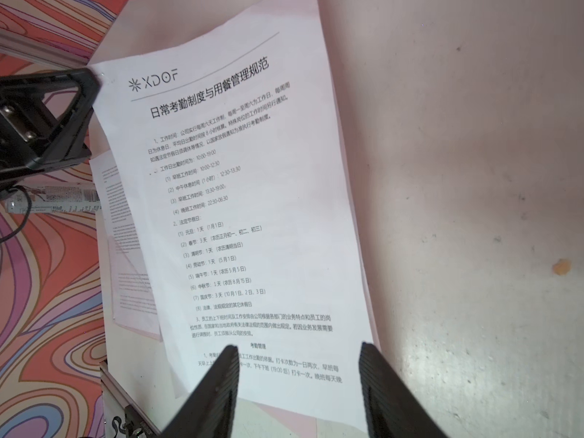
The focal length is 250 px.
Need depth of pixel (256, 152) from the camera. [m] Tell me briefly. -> The camera is separated from pixel (256, 152) by 0.21 m.
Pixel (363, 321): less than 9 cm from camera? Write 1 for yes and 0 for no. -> 0
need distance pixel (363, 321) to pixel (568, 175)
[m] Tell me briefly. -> Measured in 3D, the distance from pixel (363, 321) to pixel (568, 175) is 0.13 m.
